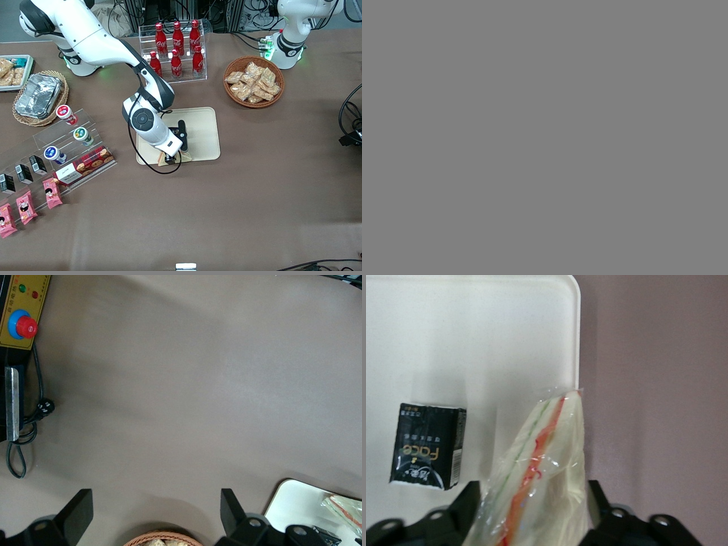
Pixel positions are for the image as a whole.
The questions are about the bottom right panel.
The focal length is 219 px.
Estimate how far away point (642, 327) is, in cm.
22.7
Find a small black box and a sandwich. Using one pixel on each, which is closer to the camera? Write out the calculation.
Small black box: at (427, 446), depth ≈ 19.1 cm
Sandwich: at (535, 466), depth ≈ 15.3 cm
Depths: 15.3 < 19.1
Answer: sandwich
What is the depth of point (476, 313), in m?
0.227
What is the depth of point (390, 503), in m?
0.214
